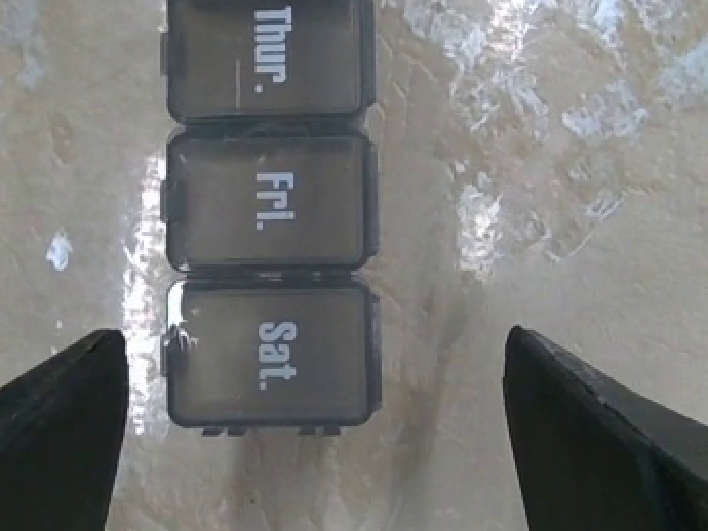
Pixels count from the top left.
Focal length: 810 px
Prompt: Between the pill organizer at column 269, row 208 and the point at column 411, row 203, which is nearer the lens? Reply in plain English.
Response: Should be the pill organizer at column 269, row 208.

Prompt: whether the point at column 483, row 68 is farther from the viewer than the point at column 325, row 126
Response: yes

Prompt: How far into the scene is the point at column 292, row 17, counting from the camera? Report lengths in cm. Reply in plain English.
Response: Estimated at 15.1 centimeters.

